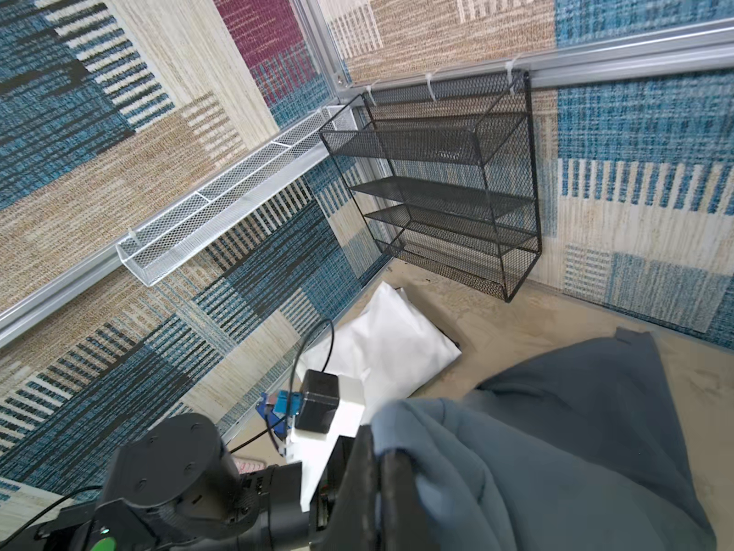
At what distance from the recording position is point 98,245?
49.3cm

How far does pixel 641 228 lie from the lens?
1.397 ft

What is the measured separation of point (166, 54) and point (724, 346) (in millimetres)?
930

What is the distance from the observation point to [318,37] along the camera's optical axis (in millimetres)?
598

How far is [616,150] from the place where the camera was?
0.389m

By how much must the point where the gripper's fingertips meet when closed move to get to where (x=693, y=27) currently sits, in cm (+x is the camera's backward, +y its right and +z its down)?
(-17.7, 29.8, -26.3)

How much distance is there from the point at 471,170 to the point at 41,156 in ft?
2.141

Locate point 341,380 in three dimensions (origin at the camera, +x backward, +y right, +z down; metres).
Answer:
(-0.231, -0.019, 0.073)

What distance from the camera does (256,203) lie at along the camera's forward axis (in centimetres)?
52.9

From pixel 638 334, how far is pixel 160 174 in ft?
2.628

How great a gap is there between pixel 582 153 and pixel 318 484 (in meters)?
0.494

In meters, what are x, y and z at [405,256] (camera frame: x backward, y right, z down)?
(-0.750, 0.094, -0.043)

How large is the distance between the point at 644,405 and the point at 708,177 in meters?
0.272

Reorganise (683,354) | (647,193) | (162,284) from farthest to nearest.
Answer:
1. (162,284)
2. (683,354)
3. (647,193)

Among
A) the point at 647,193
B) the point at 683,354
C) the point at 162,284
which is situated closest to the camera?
the point at 647,193

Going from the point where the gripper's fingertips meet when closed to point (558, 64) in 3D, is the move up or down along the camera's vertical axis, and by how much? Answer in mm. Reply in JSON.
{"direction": "up", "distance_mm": 275}

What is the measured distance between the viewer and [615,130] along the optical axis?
376 millimetres

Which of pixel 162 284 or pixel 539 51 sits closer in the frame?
pixel 539 51

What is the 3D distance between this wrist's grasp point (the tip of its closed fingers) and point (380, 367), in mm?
462

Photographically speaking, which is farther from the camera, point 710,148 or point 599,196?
point 599,196

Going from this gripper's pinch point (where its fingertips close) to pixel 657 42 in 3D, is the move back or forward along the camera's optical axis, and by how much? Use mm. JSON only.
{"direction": "forward", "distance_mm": 187}

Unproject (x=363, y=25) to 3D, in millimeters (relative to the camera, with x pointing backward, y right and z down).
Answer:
(-531, -5, -405)

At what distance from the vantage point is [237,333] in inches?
26.83

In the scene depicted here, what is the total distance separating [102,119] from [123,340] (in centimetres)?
33.4

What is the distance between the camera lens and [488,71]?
1.303 ft

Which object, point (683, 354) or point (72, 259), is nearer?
point (683, 354)

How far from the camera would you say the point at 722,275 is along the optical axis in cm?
38.9
